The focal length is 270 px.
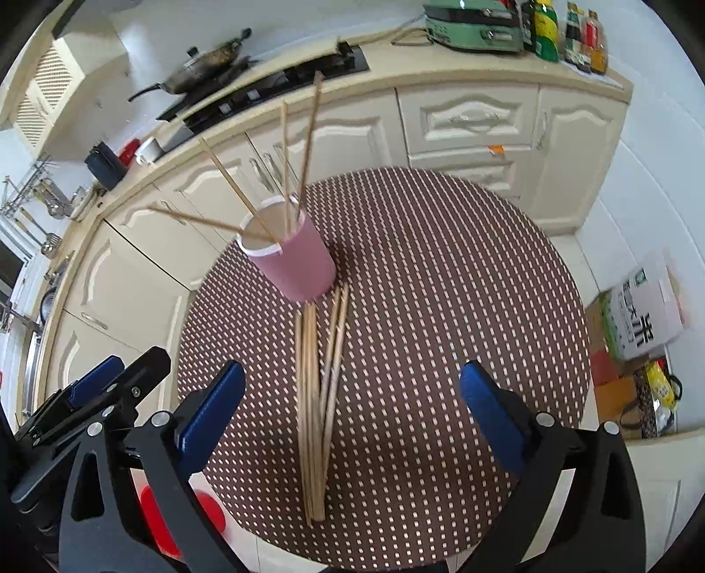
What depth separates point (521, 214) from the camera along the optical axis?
315 mm

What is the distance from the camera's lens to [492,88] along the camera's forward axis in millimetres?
469

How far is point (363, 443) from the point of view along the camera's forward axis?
0.782 ft

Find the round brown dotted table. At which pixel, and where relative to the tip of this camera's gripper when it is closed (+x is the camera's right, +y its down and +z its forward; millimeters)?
(440, 273), offset (103, -53, 178)

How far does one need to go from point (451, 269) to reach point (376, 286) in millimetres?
92

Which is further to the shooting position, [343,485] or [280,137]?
[280,137]

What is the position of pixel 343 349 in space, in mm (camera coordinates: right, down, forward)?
(-10, 68, 294)

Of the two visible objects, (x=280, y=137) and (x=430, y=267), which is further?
(x=280, y=137)

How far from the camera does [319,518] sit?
196 millimetres

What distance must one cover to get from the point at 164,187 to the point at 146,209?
160mm

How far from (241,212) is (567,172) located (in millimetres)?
1154

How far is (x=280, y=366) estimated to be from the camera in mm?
303

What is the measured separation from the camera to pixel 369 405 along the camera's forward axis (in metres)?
0.257

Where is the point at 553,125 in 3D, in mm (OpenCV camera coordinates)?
(591, -473, 520)

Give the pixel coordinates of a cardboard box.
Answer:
(648,318)

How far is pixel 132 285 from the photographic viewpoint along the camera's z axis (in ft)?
2.979

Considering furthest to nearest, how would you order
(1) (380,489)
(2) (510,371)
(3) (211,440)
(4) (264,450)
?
1. (4) (264,450)
2. (2) (510,371)
3. (1) (380,489)
4. (3) (211,440)

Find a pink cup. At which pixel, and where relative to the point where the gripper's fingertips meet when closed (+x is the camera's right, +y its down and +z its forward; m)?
(294, 260), offset (-0.059, -0.064, 0.140)

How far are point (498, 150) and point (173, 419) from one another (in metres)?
0.864

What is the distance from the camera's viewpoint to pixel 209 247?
1003 mm
